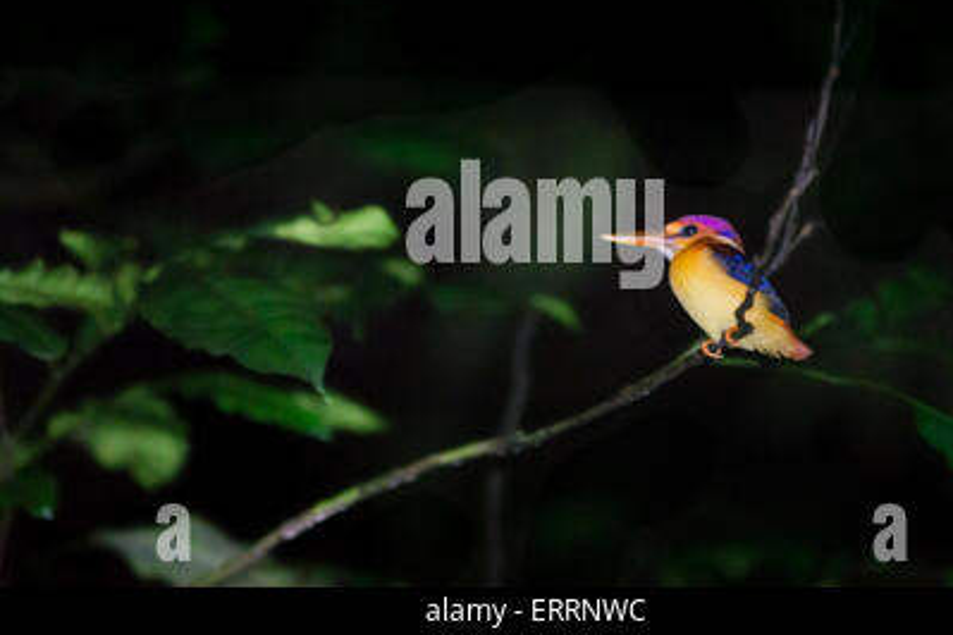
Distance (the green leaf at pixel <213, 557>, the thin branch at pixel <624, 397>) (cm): 25
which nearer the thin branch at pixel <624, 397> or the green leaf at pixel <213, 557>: thin branch
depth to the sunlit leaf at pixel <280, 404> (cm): 66
